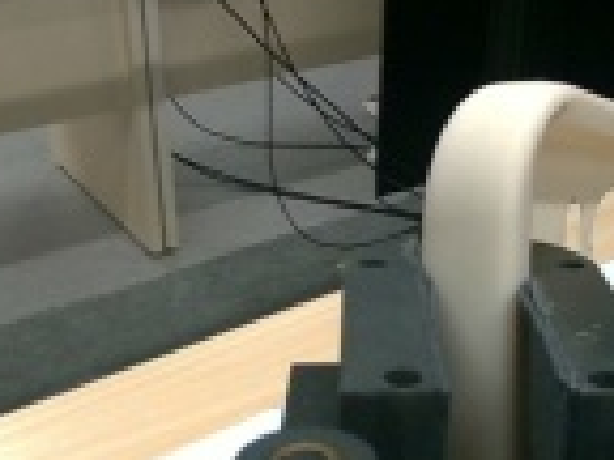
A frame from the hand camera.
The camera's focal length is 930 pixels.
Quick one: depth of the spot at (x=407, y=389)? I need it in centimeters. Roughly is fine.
Maybe 8 centimeters.
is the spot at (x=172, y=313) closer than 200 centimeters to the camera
yes
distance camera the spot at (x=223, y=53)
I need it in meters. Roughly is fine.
I'd say 1.77 meters.
